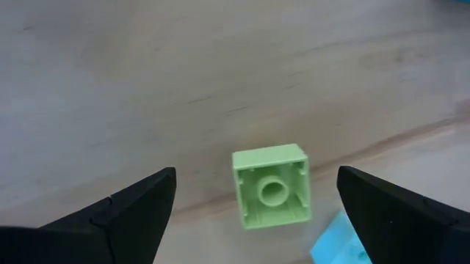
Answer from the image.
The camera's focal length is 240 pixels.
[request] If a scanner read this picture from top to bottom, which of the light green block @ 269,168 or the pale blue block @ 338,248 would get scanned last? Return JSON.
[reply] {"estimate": "the pale blue block"}
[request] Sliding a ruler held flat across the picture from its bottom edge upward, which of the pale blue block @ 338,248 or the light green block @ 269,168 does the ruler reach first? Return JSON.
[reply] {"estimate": "the pale blue block"}
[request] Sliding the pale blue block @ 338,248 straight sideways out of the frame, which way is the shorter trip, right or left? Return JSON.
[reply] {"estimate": "right"}
